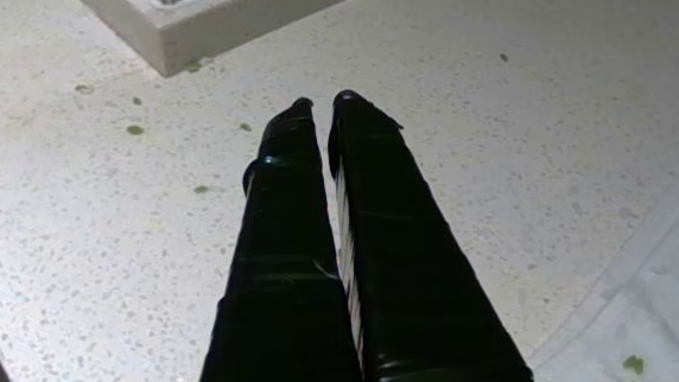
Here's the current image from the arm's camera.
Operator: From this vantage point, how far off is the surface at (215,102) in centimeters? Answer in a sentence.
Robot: It's 49.5 cm away.
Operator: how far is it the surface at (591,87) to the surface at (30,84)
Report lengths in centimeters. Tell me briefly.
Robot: About 37.7 cm, straight-line.
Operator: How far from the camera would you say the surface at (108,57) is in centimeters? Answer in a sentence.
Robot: That's 52.7 cm.
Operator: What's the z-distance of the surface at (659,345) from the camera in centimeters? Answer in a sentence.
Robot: That's 37.8 cm.
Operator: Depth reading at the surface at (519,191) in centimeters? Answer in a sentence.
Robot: I'd say 44.9 cm.
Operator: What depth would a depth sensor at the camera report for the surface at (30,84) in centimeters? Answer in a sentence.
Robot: It's roughly 50.3 cm from the lens.
